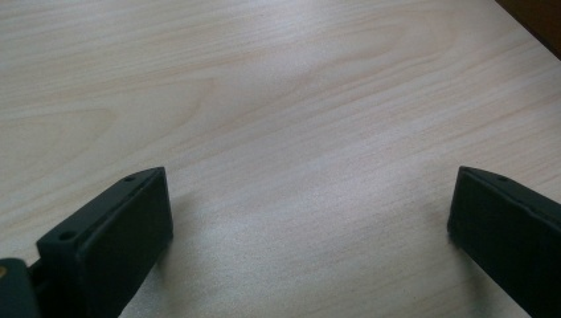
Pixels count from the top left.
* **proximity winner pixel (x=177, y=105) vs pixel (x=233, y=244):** pixel (x=233, y=244)
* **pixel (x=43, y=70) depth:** 131 mm
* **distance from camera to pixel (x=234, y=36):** 143 mm
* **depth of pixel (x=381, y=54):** 139 mm
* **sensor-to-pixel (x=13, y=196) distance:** 105 mm
